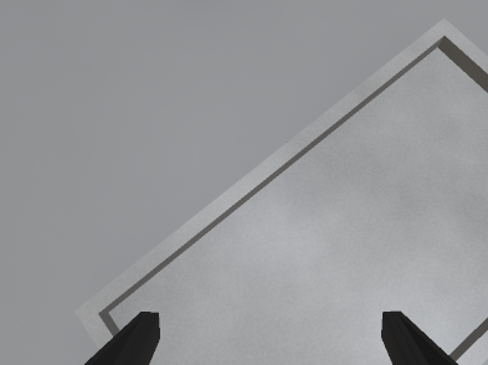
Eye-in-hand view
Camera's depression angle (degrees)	74 degrees
